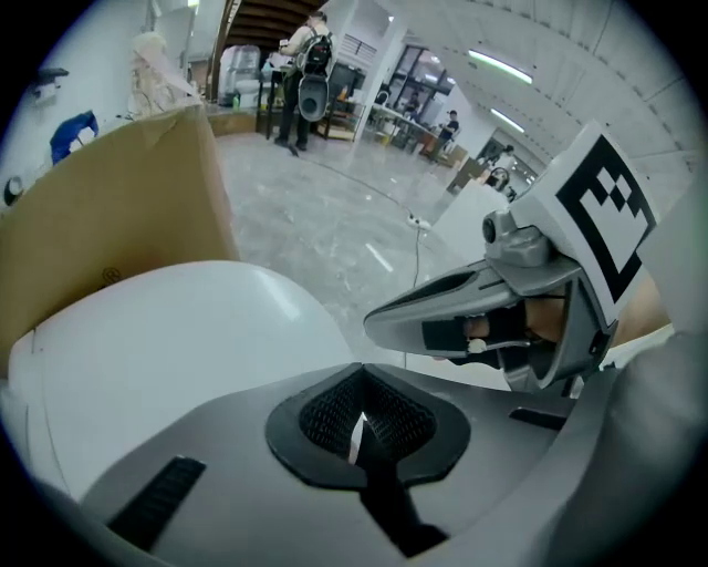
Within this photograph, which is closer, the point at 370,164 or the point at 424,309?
the point at 424,309

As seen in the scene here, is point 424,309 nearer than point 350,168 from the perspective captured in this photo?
Yes

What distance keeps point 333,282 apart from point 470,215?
1359 mm

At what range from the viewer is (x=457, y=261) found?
1.339 metres

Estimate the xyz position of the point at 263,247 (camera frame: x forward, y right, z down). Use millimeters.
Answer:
(793, -492, -182)

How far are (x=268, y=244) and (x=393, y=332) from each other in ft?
2.945

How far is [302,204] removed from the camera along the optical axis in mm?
1080

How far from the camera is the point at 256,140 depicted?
5.078ft

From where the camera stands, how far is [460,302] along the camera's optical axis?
72 mm

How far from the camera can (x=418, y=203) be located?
1.776m

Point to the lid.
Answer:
(165, 353)

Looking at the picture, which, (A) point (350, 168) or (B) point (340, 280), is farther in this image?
(A) point (350, 168)

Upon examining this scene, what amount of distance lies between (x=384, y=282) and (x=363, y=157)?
7.227 ft

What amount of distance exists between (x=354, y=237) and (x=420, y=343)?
1026mm

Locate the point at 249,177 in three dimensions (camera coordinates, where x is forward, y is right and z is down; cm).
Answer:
(107.9, -88.0, -84.7)

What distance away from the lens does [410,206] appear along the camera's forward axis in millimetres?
1642

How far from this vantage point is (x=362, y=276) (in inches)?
35.57

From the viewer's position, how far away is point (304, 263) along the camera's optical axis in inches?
32.58
